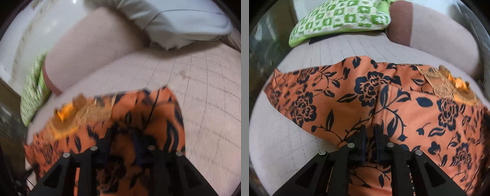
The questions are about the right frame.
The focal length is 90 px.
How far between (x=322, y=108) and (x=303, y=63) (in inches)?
8.58

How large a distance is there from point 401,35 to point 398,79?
0.829 ft

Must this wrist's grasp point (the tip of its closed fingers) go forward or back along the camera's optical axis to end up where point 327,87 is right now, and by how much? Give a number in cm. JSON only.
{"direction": "forward", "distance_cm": 3.4}

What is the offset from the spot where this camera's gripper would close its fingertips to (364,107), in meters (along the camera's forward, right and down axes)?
(0.003, -0.006, -0.029)

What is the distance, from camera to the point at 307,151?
0.374 ft

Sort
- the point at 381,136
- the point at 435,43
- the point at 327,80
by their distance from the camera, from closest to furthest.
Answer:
the point at 381,136, the point at 327,80, the point at 435,43

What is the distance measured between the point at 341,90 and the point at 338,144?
0.090 metres

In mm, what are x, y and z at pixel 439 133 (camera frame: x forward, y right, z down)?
(109, 109, 47)

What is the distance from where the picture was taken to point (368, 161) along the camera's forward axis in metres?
0.101

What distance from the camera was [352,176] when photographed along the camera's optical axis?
0.305 ft

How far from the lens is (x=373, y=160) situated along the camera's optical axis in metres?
0.101

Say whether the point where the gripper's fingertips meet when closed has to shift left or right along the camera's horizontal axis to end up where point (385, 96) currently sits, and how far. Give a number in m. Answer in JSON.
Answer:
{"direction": "right", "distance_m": 0.023}

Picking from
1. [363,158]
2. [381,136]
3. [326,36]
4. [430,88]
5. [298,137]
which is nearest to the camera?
[363,158]

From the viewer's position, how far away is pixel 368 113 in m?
0.129

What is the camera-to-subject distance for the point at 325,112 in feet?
0.452

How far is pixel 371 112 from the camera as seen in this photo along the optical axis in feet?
0.425

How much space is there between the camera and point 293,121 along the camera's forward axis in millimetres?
131

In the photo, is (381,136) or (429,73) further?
(429,73)

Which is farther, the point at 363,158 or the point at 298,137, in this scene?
the point at 298,137

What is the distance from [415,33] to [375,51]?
19.0 centimetres

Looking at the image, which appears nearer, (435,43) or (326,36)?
(435,43)

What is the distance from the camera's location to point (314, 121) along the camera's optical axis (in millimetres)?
130

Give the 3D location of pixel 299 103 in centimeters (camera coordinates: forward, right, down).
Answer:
(15.1, -14.4, -0.1)

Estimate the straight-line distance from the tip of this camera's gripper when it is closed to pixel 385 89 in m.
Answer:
0.062

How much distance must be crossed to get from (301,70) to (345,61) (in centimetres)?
15.6

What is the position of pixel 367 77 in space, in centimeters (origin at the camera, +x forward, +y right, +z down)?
(15.9, -0.3, -4.6)

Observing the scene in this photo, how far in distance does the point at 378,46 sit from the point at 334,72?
0.563ft
